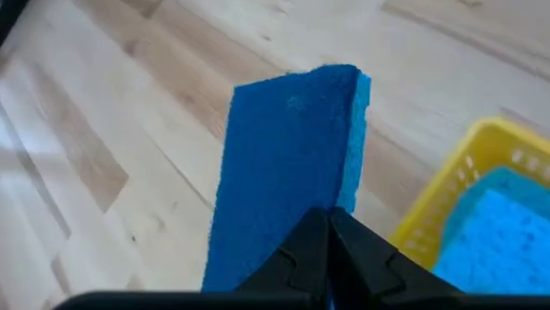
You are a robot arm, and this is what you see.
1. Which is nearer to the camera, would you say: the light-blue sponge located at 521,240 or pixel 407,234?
The light-blue sponge located at 521,240 is closer.
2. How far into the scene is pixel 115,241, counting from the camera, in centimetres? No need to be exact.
Estimated at 34 centimetres.
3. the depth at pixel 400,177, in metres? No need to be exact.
Depth: 0.23 metres.
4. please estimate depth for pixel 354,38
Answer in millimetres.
Looks like 267 millimetres.
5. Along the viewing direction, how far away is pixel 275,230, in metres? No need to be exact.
The camera is 0.12 metres from pixel 275,230.
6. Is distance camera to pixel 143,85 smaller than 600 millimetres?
Yes
